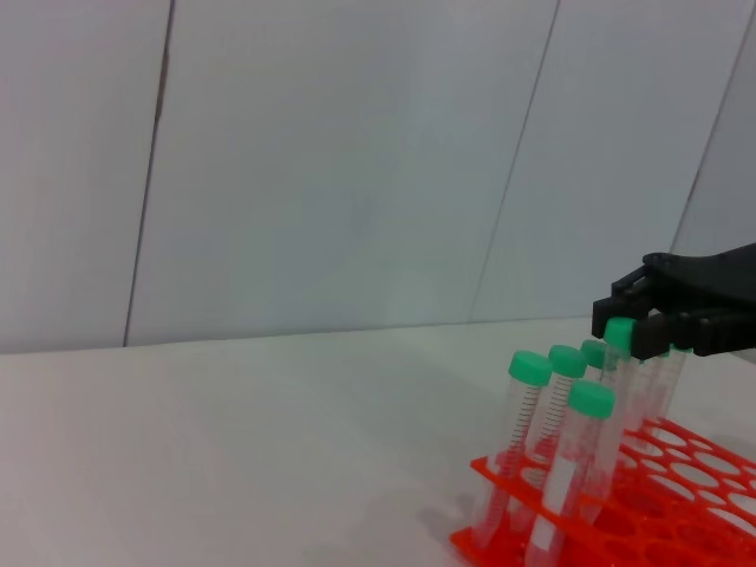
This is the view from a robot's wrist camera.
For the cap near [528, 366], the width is 1.9 cm.
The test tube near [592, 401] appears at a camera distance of 33.1 cm.
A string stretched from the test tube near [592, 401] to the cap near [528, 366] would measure 3.9 cm.
